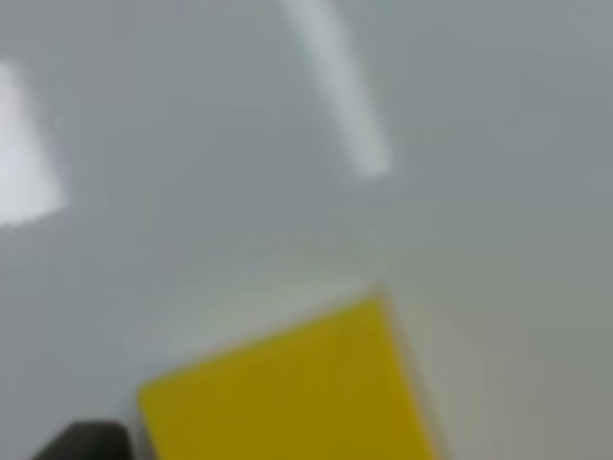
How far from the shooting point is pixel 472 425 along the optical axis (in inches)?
7.18

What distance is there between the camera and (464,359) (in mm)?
182

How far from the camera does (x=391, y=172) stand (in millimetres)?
182

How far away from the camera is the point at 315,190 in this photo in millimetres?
183

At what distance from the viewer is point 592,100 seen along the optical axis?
0.585ft

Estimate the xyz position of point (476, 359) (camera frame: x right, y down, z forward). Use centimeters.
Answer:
(2.6, 2.0, 18.2)

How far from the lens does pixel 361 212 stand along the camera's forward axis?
0.599ft

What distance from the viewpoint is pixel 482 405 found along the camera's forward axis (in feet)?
0.597

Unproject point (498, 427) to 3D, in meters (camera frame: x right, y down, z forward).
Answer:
(0.029, 0.030, 0.182)

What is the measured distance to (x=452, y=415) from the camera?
183 millimetres

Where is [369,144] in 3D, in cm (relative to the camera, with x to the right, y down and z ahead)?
(0.9, -1.3, 18.2)

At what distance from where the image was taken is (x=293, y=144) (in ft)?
0.600
